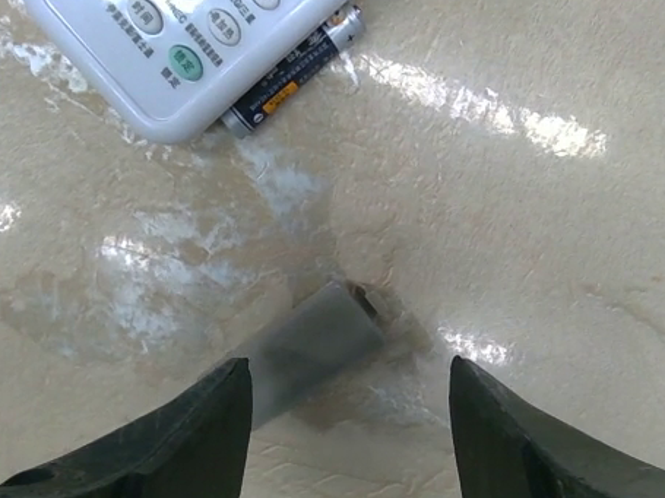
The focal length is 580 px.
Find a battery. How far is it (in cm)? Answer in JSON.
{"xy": [345, 27], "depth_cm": 13.8}
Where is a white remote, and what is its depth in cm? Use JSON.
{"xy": [173, 27], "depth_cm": 12.5}
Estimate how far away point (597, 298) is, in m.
0.172
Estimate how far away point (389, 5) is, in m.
0.145
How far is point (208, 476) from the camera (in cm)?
10.5
